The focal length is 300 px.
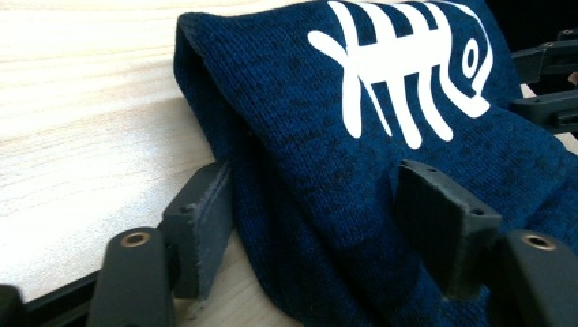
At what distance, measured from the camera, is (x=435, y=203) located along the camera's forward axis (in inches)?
2.80

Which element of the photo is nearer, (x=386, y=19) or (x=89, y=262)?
(x=89, y=262)

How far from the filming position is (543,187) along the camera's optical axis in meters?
0.127

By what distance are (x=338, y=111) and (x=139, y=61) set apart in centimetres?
9.2

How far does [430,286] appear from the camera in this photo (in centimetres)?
7.9

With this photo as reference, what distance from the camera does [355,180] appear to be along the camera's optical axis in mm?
80

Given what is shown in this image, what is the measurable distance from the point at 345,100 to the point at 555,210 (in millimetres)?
107

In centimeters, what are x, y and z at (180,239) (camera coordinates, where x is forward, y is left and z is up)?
(6.4, 2.4, -1.6)

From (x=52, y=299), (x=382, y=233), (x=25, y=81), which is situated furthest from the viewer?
(x=25, y=81)

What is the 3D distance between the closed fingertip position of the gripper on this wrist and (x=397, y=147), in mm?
34

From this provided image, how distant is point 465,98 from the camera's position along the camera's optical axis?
147mm

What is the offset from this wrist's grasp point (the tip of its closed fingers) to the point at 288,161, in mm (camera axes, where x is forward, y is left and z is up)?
(-37, 10, 8)

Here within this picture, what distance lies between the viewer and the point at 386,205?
0.266ft

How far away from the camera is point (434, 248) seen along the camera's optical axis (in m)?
0.071

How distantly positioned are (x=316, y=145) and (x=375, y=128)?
25mm

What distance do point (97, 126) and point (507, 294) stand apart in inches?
5.01

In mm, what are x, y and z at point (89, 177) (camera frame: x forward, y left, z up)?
(97, 66, -5)

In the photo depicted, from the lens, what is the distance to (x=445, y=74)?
14.4 centimetres

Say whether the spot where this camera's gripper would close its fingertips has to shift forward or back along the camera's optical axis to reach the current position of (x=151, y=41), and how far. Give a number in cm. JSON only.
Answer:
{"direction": "forward", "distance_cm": 1.9}

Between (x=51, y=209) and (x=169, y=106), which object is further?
(x=169, y=106)

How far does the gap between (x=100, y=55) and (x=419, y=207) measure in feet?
0.429

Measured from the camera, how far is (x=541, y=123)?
165 millimetres

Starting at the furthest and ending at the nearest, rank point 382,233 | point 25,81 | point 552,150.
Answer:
point 552,150 > point 25,81 > point 382,233

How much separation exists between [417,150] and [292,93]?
0.067m

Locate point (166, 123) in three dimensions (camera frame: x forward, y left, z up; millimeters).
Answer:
(117, 49, 16)

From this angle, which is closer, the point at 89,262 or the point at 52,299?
the point at 52,299

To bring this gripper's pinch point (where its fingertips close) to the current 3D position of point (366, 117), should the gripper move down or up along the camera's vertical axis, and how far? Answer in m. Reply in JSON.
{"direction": "up", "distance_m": 0.022}
